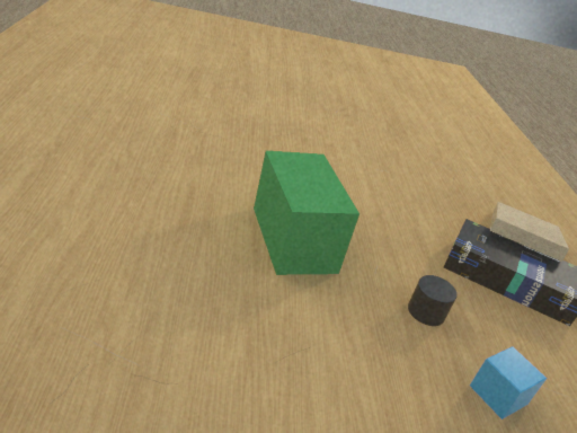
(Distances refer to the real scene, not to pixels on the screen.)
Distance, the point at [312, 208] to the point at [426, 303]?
0.111 m.

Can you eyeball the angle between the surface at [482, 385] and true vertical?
0°.

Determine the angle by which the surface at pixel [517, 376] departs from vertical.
90°.

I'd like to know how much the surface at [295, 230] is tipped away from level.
90°.

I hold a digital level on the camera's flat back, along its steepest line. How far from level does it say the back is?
57°.

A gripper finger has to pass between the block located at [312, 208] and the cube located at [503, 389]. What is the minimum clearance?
0.128 m.

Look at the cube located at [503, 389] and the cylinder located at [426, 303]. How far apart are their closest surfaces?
0.051 m.

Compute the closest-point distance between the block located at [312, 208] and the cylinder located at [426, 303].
0.059 m.

